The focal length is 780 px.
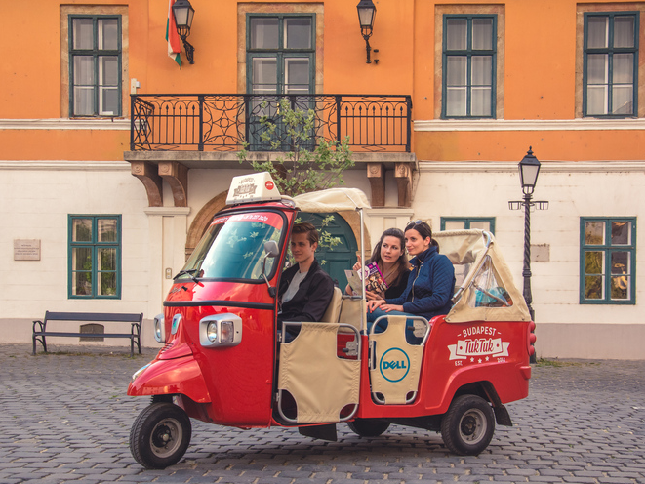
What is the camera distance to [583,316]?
51.8 feet

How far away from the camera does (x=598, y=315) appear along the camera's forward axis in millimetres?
15783

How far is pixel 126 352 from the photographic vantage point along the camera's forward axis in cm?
1537

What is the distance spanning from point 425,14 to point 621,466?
11.9 metres

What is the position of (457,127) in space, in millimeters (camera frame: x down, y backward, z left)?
(-2353, -16044, -2762)

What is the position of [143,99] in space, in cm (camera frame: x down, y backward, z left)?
(-293, -1594, 366)

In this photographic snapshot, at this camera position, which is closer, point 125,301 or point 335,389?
point 335,389

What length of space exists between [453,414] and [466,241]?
189 cm

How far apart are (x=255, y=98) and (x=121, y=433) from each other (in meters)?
9.84

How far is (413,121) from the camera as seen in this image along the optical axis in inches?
631

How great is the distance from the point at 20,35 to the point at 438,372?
533 inches

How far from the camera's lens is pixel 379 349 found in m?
6.15

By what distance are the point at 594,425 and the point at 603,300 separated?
8.21 metres

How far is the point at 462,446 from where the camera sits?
644 centimetres

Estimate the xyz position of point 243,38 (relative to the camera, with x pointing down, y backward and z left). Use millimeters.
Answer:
(-4240, -16233, 1647)

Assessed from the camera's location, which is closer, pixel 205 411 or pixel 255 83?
pixel 205 411

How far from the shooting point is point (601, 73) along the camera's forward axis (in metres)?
16.2

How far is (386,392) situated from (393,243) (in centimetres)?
138

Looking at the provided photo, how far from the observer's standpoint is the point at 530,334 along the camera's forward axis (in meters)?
7.03

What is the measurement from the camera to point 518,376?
7001 millimetres

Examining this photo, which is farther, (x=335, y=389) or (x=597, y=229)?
(x=597, y=229)
